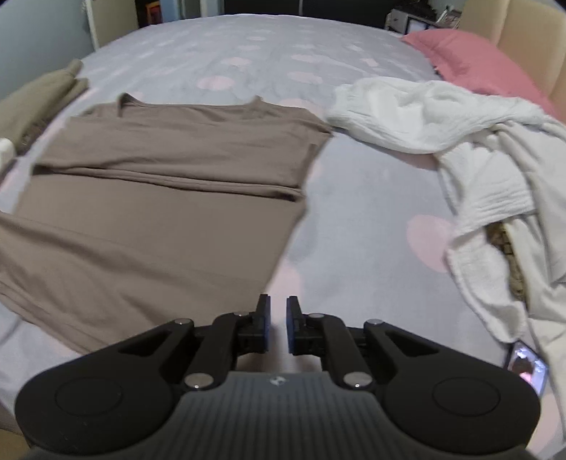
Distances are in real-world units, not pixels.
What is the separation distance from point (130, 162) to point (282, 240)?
0.20m

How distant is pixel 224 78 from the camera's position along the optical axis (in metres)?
0.46

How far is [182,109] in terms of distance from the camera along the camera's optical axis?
1.205 feet

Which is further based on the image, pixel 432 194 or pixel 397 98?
pixel 397 98

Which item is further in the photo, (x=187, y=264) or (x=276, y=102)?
(x=276, y=102)

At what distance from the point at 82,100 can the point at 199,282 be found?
1.863 feet

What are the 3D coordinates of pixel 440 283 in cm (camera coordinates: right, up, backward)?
(14.4, -4.8, -21.6)

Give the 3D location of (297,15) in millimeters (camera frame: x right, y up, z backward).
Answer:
(135, 1841, -1786)

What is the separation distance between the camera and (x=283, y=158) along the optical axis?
286 mm

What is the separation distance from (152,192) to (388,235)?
0.24 meters

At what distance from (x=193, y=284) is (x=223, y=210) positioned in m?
0.08

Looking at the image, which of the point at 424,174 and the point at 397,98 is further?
the point at 397,98

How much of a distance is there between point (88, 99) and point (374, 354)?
2.218 feet

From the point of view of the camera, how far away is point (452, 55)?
642mm

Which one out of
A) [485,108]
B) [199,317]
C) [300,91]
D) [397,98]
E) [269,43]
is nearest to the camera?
[199,317]

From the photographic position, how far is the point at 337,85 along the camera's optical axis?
0.47 metres

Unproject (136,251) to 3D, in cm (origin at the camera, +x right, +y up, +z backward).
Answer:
(-12.8, -1.8, -21.4)

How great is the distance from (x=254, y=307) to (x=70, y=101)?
0.64 m

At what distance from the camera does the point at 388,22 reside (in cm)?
151.5

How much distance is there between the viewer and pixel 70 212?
236 millimetres

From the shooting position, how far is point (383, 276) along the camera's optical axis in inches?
8.62

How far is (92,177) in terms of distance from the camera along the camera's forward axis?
10.68 inches

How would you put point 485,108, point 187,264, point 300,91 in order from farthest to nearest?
point 300,91, point 485,108, point 187,264
